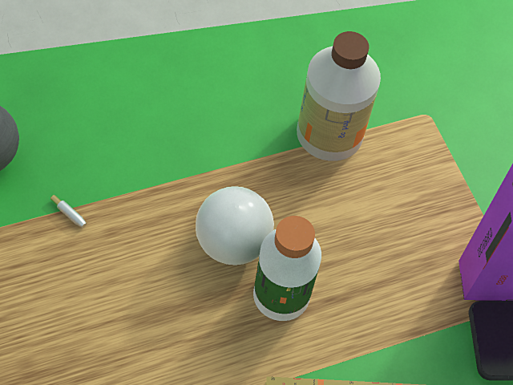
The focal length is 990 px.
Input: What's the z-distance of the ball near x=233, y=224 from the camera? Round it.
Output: 81 cm, roughly.
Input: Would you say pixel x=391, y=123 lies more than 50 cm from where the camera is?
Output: Yep.
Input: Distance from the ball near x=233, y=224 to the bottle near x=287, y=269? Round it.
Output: About 7 cm apart.
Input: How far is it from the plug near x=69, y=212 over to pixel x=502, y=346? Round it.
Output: Just about 39 cm.
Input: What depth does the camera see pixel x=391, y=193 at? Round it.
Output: Estimated at 91 cm.
